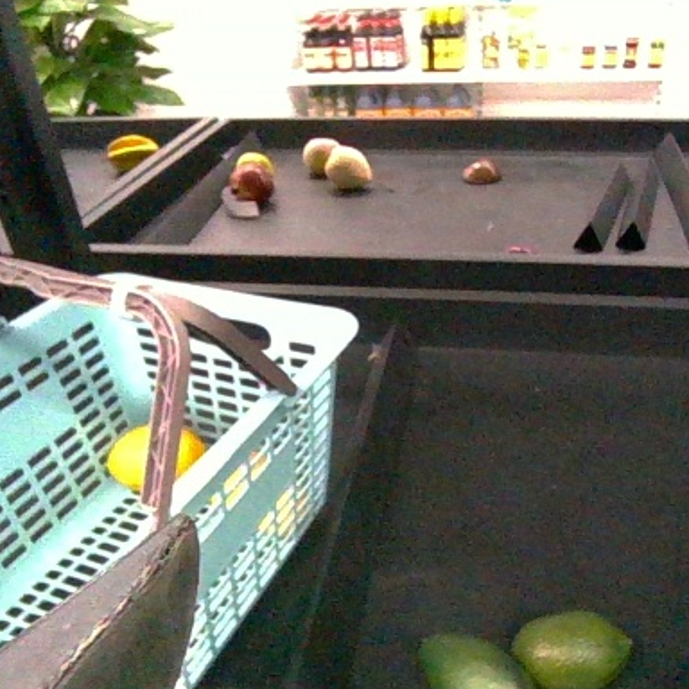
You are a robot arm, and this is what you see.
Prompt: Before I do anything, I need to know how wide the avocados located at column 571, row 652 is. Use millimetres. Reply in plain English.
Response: Roughly 69 mm.

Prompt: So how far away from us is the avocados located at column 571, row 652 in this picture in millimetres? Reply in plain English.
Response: I'd estimate 506 mm.

